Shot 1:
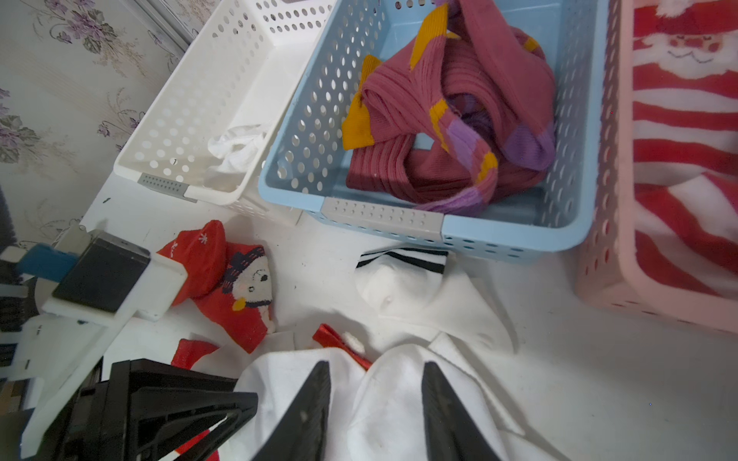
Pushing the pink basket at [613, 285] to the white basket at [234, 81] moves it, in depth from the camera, farther
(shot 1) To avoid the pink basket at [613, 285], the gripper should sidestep left.
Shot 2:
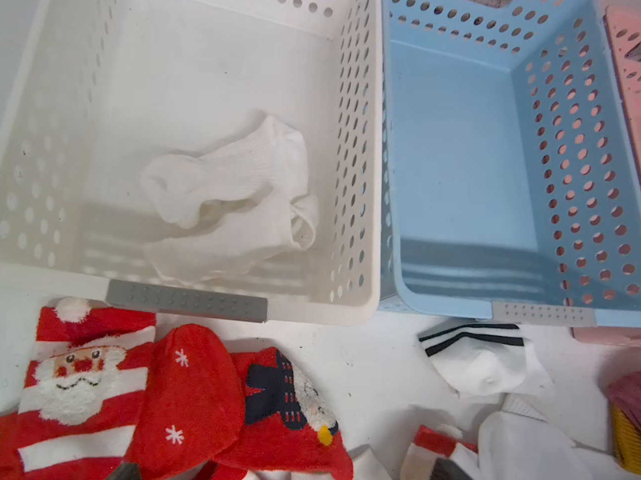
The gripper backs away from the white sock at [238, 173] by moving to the right.
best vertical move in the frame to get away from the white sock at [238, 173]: down
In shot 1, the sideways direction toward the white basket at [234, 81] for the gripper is left.
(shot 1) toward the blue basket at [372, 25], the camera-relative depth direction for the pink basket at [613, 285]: farther
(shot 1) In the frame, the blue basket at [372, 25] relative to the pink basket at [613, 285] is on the left.
